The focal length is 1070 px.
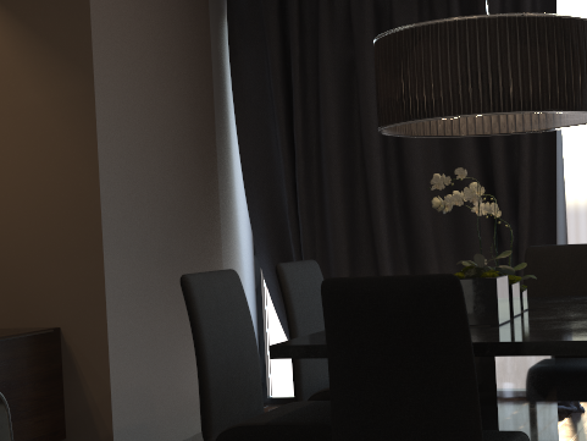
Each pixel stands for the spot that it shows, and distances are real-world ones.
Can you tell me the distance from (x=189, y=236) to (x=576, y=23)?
10.5ft

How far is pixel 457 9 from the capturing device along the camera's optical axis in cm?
616

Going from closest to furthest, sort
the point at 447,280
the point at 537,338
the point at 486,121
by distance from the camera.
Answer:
the point at 447,280, the point at 537,338, the point at 486,121

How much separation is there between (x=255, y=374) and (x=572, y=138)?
3.10m

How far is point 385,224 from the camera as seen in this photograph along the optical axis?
6.26 metres

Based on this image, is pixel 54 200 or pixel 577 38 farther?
pixel 54 200

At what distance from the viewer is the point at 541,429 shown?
12.3 ft

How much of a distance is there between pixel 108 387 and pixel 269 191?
193 cm

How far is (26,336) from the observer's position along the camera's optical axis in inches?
200

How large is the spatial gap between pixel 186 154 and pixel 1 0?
1.26 metres

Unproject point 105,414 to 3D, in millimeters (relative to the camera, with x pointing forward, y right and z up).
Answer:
(5207, -878, -917)

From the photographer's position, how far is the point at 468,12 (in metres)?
6.24

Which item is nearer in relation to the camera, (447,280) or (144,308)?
(447,280)

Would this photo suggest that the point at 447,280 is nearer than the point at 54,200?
Yes

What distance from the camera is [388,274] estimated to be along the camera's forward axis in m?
6.22

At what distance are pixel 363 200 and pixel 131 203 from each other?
5.09ft

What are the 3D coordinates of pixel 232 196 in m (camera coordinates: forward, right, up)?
(6.64, -0.36, 0.15)

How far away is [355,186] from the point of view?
21.1ft

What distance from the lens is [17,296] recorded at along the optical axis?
17.7 ft

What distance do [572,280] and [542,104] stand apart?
155cm

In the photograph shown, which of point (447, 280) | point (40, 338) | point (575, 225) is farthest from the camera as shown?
point (575, 225)

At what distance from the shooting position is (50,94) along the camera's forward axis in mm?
5310

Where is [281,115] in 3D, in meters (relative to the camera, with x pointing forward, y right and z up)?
(6.55, -0.07, 0.63)
